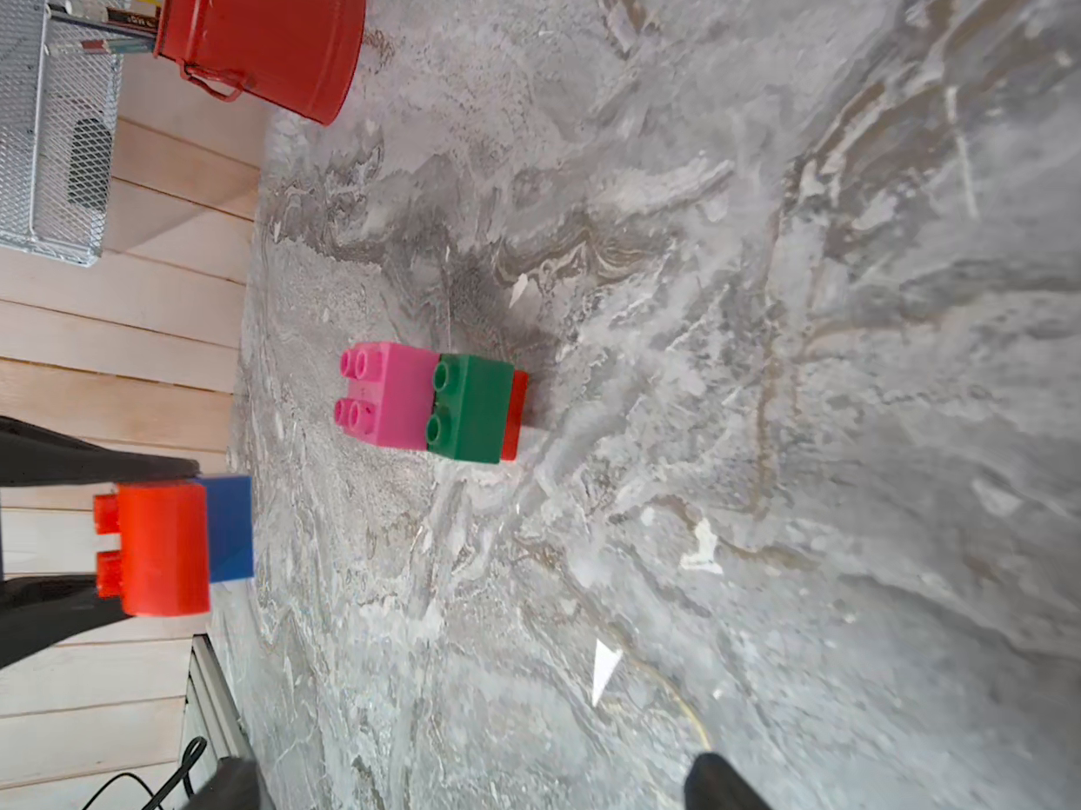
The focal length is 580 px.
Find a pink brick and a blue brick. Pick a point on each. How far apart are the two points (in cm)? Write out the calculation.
Pink brick: pixel (390, 395), depth ≈ 19.1 cm
Blue brick: pixel (227, 526), depth ≈ 17.5 cm
Difference across the image ≈ 6.0 cm
Depth difference = 19.1 - 17.5 = 1.6 cm
Straight-line distance = √(difference across the image² + depth difference²) = √(6.0² + 1.6²) = 6.2 cm
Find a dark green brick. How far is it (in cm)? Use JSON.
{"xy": [474, 409], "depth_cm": 19.4}
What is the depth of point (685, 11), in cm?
17.1
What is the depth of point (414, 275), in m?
0.30
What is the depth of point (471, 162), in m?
0.26
